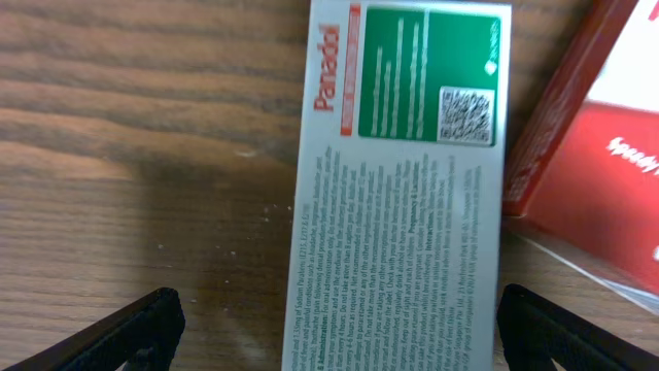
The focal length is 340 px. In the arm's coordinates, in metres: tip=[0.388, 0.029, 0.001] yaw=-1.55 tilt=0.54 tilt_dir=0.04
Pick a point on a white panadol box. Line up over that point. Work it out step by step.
White panadol box: at (394, 253)
Spot straight below the gripper: (329, 305)
Gap right in the picture ≈ 0.016 m
Gap up in the picture ≈ 0.017 m
Picture right, in the arm's axes = (cos(yaw), sin(yaw)) = (cos(-1.55), sin(-1.55)) = (0.021, -1.000)
Picture up, in the arm's axes = (-sin(yaw), cos(yaw)) = (1.000, 0.021)
Move = gap right × picture right + gap up × picture up = 0.016 × (0.021, -1.000) + 0.017 × (1.000, 0.021) = (0.017, -0.016) m
Goal = tip + move = (0.388, 0.029) + (0.017, -0.016) = (0.405, 0.013) m
Length of the move = √(0.017² + (-0.016)²) = 0.023 m
Lined up before the move (within 0.02 m)? 0.023 ≥ 0.02, so no
